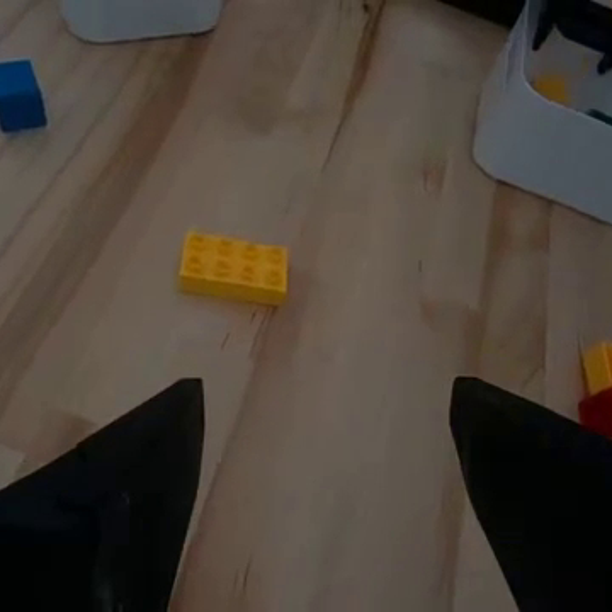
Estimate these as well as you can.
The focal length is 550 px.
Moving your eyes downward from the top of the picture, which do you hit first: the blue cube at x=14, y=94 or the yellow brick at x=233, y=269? the blue cube
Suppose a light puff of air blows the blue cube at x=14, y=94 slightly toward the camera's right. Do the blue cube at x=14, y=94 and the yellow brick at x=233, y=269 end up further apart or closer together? closer together
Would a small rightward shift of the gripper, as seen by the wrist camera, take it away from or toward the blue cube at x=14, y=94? away from
